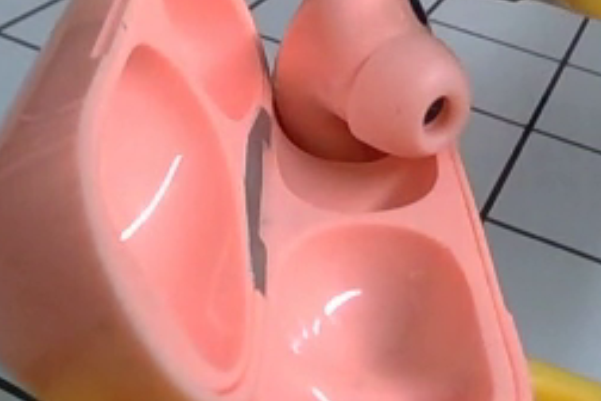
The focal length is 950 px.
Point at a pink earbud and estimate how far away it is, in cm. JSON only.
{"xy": [366, 87], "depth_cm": 8.7}
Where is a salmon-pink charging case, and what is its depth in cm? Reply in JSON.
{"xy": [168, 266], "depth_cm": 6.5}
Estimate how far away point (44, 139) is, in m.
0.06
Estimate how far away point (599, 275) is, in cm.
43.5
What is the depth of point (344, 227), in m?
0.08
